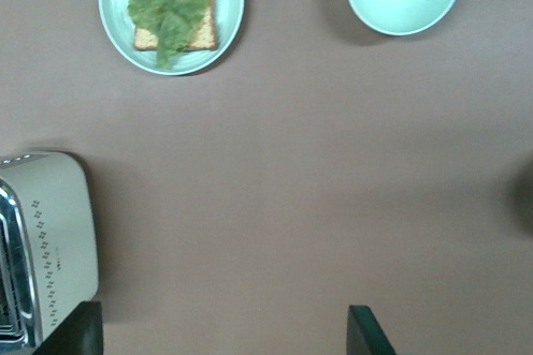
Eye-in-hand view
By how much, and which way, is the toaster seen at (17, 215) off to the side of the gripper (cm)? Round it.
26 centimetres left, roughly.
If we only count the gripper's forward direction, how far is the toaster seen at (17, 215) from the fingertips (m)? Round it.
Something like 0.31 metres.
